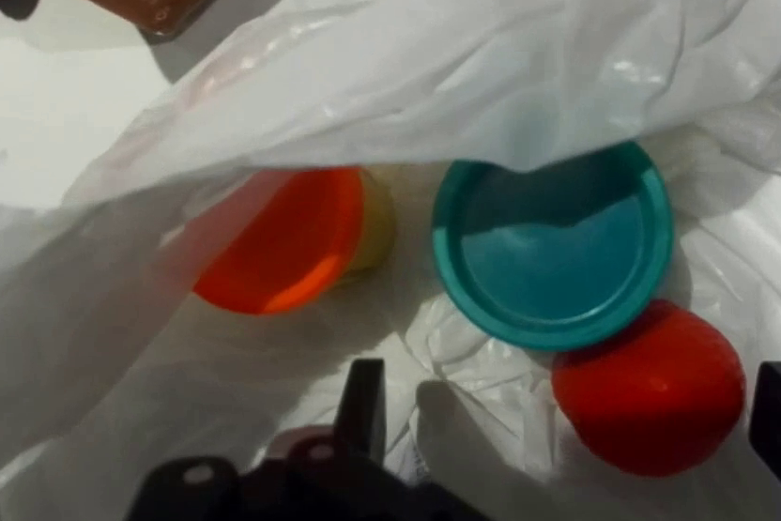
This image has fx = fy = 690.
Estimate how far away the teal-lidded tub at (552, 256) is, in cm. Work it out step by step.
Real size ≈ 5.0 cm
Opposite edges: (436, 264), (673, 237)
Apparent size = √((673 - 436)² + (264 - 237)²) = 239 px
Distance = focal length · real size / apparent size = 690 · 5.0 / 239 = 14.4 cm
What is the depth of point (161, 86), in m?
0.228
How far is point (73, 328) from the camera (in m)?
0.144
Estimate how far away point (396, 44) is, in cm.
11.8
